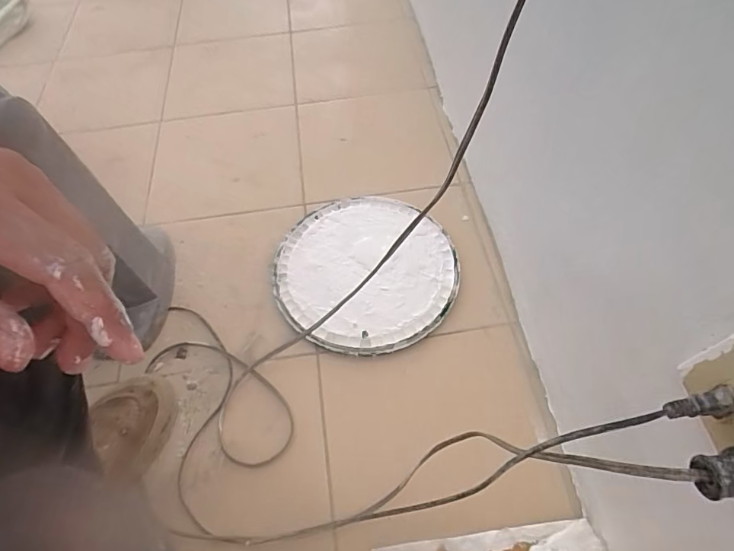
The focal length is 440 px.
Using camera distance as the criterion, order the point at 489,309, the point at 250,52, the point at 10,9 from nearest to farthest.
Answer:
the point at 489,309 < the point at 250,52 < the point at 10,9

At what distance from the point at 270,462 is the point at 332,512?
0.349 feet

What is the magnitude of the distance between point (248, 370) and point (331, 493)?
0.701ft

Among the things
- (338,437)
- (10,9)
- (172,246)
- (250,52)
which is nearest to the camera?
(338,437)

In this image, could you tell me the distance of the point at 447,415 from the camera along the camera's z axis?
62.6 centimetres

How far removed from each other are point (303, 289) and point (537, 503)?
0.45 metres

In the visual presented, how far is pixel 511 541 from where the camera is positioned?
20.95 inches

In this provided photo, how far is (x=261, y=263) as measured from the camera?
30.65 inches

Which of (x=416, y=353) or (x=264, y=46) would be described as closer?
(x=416, y=353)

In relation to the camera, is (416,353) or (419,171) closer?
(416,353)

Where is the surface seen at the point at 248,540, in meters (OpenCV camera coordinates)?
(-0.145, 0.326, 0.544)

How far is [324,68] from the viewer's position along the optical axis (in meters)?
1.14

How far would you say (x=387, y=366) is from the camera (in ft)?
2.20

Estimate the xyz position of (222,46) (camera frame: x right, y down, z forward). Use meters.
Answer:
(-0.394, -0.626, 1.212)

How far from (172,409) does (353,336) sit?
0.899 feet

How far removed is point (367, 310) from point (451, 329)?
135mm

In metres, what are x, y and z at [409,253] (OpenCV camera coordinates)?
(0.072, -0.038, 0.753)

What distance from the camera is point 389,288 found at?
0.72 meters

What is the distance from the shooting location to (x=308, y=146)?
1040 mm

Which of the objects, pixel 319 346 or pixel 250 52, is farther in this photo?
pixel 250 52

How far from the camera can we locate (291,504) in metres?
0.57

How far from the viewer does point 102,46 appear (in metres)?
1.30
